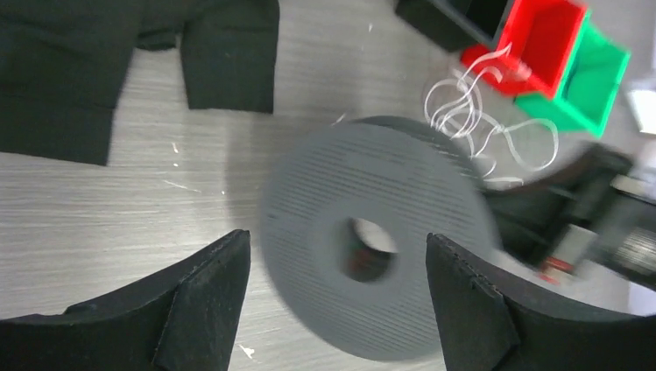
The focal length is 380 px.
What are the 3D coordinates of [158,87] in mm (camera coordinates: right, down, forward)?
(-169, -98, 386)

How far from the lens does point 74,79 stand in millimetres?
343

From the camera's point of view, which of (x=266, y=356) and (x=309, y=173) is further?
(x=266, y=356)

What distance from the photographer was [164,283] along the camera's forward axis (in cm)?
9.2

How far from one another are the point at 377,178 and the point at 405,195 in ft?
0.073

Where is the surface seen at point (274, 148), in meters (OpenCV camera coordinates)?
(-0.060, -0.042, 0.436)

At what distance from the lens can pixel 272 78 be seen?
426 millimetres

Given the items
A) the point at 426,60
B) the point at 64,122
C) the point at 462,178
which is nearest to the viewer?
the point at 462,178

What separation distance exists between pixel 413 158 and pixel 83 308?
0.669 ft

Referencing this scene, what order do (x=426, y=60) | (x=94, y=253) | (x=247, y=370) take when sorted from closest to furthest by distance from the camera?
(x=94, y=253) < (x=247, y=370) < (x=426, y=60)

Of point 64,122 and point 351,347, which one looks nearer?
point 351,347

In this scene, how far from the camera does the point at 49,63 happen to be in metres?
0.330

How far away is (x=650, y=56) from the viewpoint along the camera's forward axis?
712mm

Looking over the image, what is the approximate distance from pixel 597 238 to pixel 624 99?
619mm

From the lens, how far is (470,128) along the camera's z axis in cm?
54.7

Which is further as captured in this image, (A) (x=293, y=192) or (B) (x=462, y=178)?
(A) (x=293, y=192)

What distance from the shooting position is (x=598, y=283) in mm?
702

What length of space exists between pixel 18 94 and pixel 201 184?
0.550 feet

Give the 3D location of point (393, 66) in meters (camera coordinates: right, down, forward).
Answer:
(0.086, -0.155, 0.489)

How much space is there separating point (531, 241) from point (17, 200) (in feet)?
1.443

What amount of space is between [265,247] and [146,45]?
22.8 cm

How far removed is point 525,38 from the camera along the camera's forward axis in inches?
22.50

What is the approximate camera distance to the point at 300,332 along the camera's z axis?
18.38 inches
